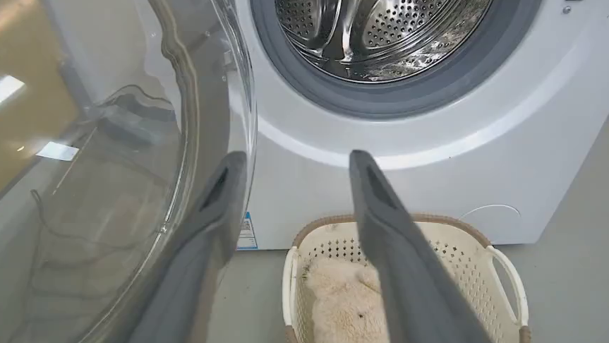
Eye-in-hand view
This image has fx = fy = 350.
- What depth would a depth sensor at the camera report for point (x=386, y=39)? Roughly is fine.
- 78 cm
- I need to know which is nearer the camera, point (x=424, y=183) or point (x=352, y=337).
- Point (x=352, y=337)
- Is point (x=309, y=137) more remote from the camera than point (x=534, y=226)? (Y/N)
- N
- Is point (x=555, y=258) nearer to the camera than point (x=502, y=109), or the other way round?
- Point (x=502, y=109)
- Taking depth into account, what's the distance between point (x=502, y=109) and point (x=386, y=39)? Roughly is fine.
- 38 cm
